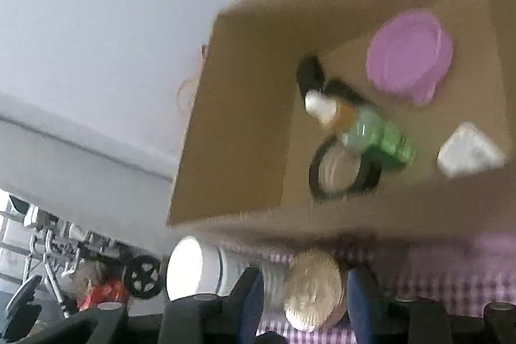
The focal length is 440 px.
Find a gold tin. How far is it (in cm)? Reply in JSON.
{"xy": [313, 297], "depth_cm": 28.1}
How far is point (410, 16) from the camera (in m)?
0.318
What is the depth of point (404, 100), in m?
0.327
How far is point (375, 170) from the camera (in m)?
0.316
